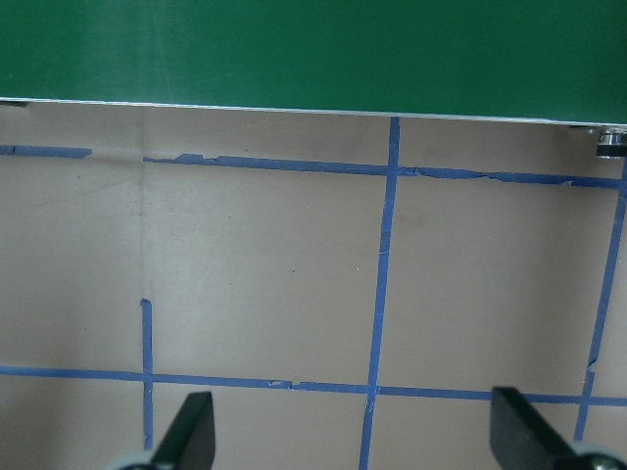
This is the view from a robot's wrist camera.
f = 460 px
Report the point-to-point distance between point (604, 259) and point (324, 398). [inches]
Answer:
13.0 inches
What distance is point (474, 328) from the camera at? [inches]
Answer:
19.2 inches
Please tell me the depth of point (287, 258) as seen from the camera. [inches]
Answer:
18.6 inches
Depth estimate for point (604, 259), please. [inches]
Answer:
18.6 inches
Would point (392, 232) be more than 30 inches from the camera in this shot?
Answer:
Nope
